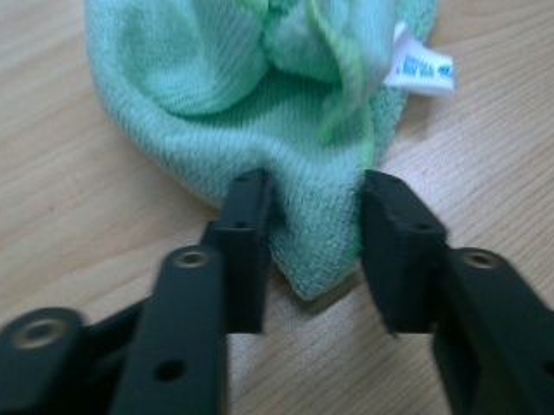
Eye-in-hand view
Guess how far the point at (x=470, y=170) is from the lens. In inches, please. No need to be exact. Say it as you would aloud. -> five inches
Guess how far the point at (x=450, y=23) is from the lens. In inches, please. No need to be exact. Say it as you would aloud. -> six inches
Guess how far the point at (x=307, y=301) is from the lens. In inches, please. No need to be exact. Say it as you would aloud. -> four inches
Guess how far the point at (x=73, y=94) is from the lens. In inches, please. No need to be exact. Say it as you would aloud. -> six inches
Guess how far the point at (x=525, y=89) is from the lens. In inches, please. No need to be exact. Say it as you would aloud. -> six inches
Guess how far the point at (x=475, y=192) is from the lens. In inches, please. No need to be exact. Say it as you would aloud. -> five inches
How far does the point at (x=296, y=156) lie from the point of view of this shot? In inches, please. No need to be exact. Say it as you would aloud. -> four inches
